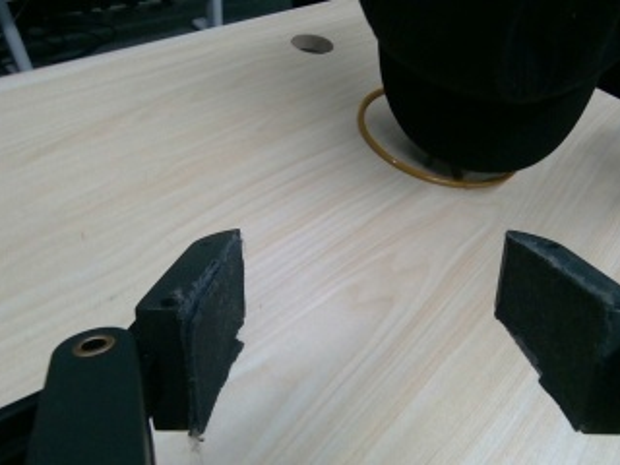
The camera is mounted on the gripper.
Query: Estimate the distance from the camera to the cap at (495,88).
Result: approximately 24.7cm
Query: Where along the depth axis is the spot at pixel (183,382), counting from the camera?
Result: approximately 7.2cm
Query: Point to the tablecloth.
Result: I can't see the tablecloth here.
